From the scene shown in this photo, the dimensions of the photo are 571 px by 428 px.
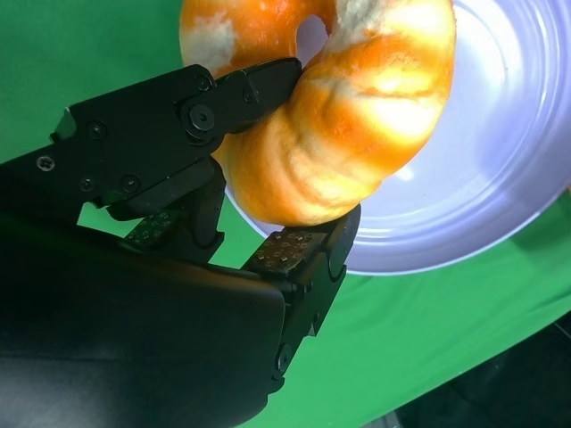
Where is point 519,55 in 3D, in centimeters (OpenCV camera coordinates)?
(12.6, -8.7, 18.9)

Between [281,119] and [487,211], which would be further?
[487,211]

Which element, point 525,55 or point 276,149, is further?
point 525,55

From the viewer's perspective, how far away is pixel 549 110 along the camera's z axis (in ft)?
0.656

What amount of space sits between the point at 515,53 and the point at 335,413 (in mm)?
404

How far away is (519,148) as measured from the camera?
8.05 inches

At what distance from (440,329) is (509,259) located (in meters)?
0.097

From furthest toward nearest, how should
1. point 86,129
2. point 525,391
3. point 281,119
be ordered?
1. point 525,391
2. point 281,119
3. point 86,129

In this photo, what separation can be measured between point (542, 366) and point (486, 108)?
56.6 cm

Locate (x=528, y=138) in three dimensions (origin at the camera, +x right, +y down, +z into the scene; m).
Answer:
(0.142, -0.045, 0.204)

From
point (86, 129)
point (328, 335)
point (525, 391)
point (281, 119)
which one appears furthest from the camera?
point (525, 391)

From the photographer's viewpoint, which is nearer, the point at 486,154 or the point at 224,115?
the point at 224,115

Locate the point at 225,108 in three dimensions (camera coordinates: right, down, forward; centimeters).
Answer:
(-1.6, -2.5, 8.3)

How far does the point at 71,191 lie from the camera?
63 mm

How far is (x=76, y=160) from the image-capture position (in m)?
0.064

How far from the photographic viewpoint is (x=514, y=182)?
0.211 metres

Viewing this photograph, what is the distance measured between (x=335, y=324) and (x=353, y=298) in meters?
0.035

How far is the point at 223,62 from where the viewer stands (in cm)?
10.3

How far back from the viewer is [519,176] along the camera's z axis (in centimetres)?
20.9

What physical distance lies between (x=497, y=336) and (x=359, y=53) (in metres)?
0.384

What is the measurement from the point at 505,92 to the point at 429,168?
0.059 meters

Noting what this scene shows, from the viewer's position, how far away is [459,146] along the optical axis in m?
0.216

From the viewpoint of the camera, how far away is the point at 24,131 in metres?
0.173
